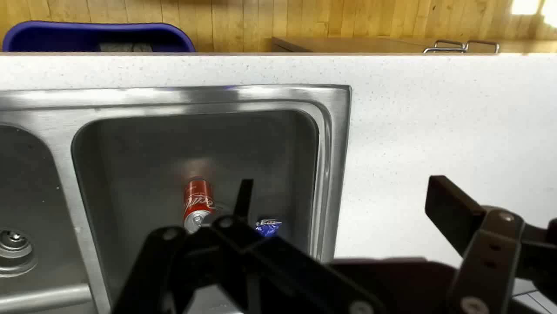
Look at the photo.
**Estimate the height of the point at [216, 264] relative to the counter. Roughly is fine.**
359 millimeters

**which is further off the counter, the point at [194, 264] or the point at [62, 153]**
the point at [194, 264]

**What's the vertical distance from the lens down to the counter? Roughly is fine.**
445 millimeters

